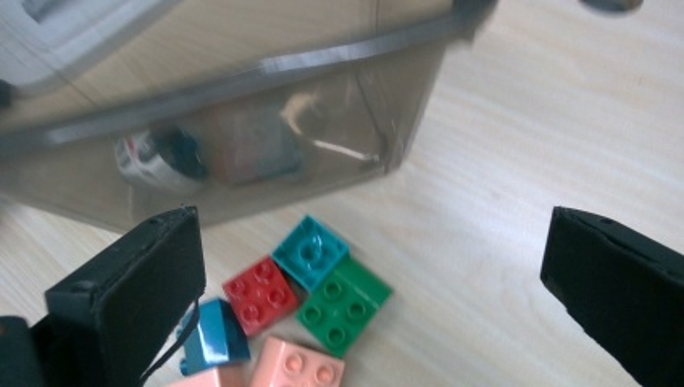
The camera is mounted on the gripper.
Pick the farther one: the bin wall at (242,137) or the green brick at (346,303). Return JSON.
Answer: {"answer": "green brick"}
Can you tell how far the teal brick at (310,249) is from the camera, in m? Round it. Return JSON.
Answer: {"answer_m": 0.20}
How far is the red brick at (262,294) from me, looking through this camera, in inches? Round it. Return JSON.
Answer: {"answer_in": 7}
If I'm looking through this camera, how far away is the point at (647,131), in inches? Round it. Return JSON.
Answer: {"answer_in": 9}
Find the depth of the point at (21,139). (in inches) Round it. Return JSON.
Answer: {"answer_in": 4}
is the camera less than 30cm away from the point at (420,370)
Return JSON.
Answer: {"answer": true}
